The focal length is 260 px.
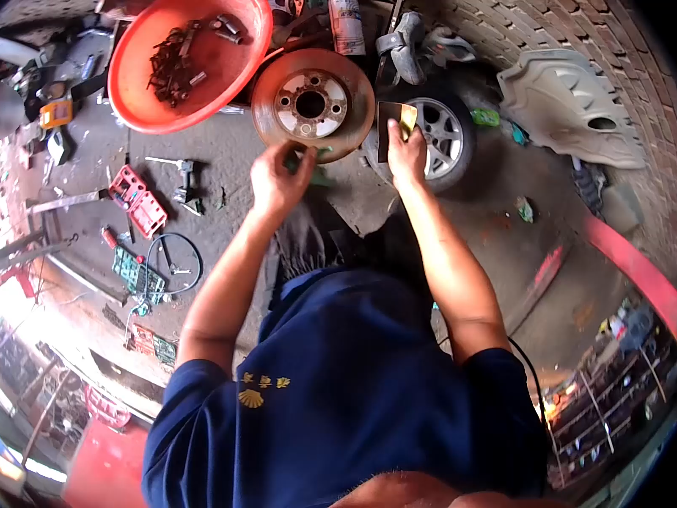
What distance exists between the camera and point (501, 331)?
12.58 inches

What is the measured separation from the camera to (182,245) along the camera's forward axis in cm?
146.6

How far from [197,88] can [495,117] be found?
133.0 centimetres

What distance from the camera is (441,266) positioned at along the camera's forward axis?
39.3 centimetres

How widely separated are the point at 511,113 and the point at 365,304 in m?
1.302

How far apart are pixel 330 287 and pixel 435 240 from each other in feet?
0.604

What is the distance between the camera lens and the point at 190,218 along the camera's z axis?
4.474 ft

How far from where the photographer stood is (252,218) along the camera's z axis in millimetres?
404

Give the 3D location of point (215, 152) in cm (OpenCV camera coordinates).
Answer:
(-64.3, -54.8, 119.8)

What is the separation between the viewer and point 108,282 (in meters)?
1.597

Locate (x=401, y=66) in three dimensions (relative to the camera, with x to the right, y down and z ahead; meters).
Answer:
(0.134, -0.366, 0.404)

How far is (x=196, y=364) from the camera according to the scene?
28.8 centimetres

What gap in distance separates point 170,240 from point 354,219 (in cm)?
118.4

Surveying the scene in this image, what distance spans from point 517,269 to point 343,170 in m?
1.449

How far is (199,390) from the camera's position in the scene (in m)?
0.235

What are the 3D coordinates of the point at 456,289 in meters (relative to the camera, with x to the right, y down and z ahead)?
(0.185, 0.055, 0.376)

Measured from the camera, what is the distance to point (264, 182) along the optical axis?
389 millimetres

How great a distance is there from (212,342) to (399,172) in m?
0.421
